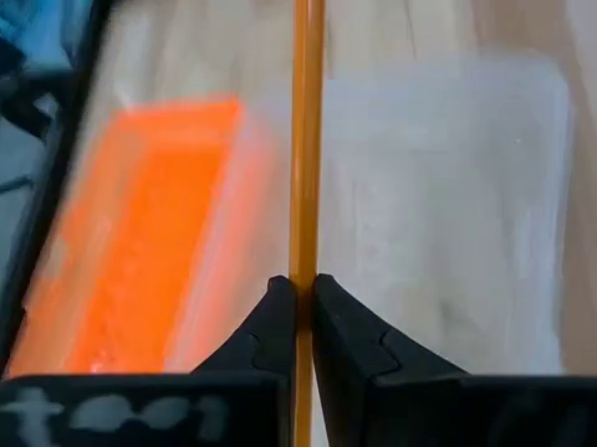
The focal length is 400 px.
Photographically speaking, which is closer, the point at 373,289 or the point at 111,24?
the point at 373,289

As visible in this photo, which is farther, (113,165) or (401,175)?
(113,165)

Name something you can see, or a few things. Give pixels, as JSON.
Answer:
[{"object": "orange pencil", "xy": [306, 149]}]

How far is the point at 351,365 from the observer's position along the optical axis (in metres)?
0.067

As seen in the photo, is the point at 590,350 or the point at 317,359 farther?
the point at 590,350

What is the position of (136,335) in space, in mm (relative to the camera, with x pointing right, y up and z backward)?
(-95, -66, -228)

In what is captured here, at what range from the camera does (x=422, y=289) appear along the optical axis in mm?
165

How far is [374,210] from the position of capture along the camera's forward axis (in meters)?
0.185

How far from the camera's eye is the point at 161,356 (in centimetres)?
21.5

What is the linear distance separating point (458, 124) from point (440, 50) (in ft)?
0.150

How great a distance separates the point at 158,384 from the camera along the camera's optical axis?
0.034 metres

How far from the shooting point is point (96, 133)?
33.5 centimetres

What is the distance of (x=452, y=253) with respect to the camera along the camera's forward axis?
6.47 inches

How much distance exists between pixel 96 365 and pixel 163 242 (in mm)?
84

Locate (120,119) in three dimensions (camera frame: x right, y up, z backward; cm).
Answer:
(-12.1, 7.0, -26.5)

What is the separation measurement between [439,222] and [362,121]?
68 millimetres

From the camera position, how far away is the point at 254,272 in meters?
0.191

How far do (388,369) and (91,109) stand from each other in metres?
0.378
